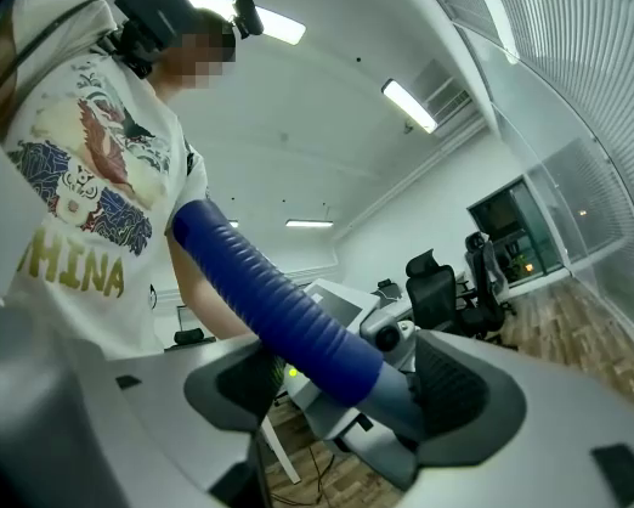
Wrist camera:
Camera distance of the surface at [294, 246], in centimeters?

Around 541.1cm.

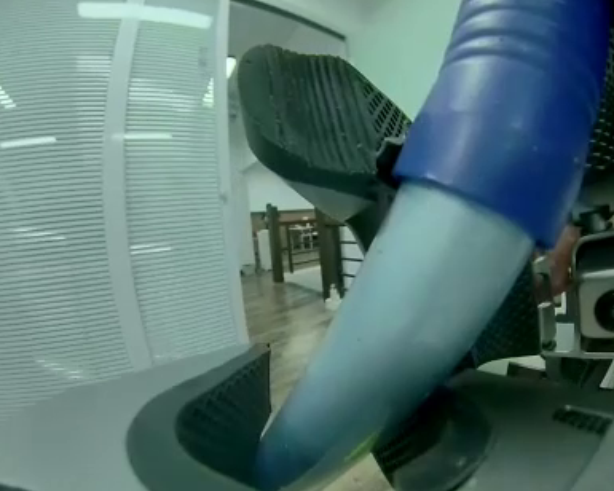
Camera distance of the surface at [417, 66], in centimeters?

Around 116.2cm.

